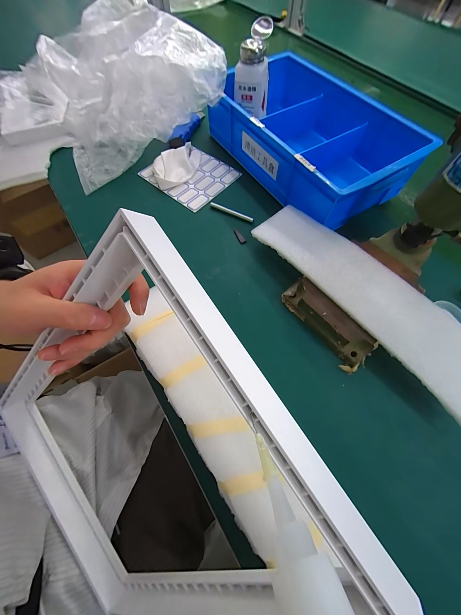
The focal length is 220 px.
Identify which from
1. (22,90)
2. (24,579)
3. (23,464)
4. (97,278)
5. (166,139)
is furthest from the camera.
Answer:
(22,90)

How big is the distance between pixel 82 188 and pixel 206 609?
1.845 feet

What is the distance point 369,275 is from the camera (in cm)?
27.1

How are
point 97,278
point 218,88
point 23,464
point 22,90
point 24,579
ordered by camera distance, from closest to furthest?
point 97,278, point 24,579, point 23,464, point 218,88, point 22,90

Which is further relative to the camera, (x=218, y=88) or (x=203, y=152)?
(x=203, y=152)

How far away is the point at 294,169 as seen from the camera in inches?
12.21

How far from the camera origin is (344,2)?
0.778 meters

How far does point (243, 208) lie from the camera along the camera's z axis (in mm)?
371

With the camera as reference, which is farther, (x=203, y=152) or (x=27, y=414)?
(x=203, y=152)

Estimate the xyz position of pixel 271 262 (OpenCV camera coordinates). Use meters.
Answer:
(0.061, -0.067, 0.327)

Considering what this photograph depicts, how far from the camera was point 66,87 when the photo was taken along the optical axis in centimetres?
41.5

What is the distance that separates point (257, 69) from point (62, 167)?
1.267 ft

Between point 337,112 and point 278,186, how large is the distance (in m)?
0.187

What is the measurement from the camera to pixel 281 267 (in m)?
0.320

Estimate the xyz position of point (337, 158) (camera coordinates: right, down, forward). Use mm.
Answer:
(209, -291, 429)

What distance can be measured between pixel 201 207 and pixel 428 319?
35.3 centimetres

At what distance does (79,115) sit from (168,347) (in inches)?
15.71

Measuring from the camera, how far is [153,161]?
16.14 inches

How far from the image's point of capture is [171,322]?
25.0 cm

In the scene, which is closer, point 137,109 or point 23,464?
point 23,464

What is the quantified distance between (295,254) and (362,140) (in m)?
0.283

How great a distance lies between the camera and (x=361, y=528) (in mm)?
119

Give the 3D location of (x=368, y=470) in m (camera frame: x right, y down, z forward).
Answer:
(0.137, 0.162, 0.219)
